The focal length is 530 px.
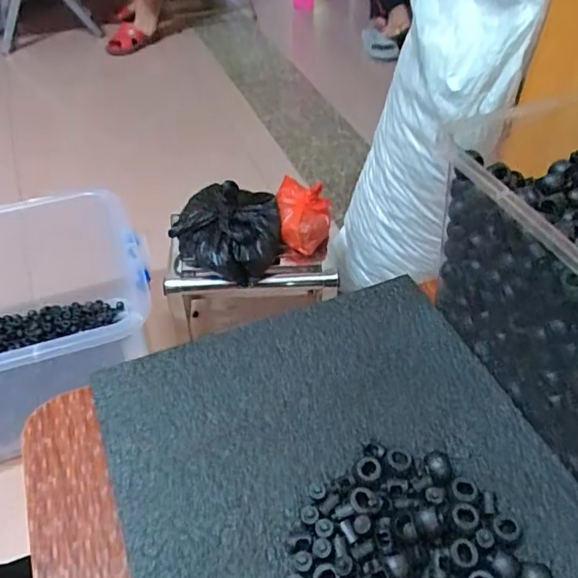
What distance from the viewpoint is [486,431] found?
0.332 meters

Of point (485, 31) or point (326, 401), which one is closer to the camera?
point (326, 401)

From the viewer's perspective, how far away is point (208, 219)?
87.4 cm

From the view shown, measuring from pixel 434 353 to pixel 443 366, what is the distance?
1.2 cm

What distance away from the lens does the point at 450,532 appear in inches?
10.97

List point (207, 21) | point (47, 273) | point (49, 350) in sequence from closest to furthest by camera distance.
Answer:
1. point (49, 350)
2. point (47, 273)
3. point (207, 21)

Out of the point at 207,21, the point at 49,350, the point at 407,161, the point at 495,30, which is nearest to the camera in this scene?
the point at 495,30

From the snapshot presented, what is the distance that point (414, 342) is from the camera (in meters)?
0.378

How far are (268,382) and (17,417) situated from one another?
694 mm

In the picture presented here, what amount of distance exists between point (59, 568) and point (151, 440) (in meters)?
0.079

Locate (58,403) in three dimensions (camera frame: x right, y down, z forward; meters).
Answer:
(-0.151, 0.075, 0.348)

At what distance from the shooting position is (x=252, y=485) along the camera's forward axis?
1.000ft

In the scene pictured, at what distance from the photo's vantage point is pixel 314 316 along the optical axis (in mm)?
393

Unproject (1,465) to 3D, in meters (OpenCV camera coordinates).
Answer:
(-0.471, 0.289, 0.871)

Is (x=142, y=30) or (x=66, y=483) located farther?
(x=142, y=30)

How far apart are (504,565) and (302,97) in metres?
1.222

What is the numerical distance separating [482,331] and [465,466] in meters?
0.090

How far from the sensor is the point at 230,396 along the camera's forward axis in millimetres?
339

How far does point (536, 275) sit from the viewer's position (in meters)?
0.289

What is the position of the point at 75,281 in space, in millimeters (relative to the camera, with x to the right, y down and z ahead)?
(-434, -16, 1081)

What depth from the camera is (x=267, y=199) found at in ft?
3.142

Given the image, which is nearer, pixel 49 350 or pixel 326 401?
pixel 326 401

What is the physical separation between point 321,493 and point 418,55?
0.596 metres
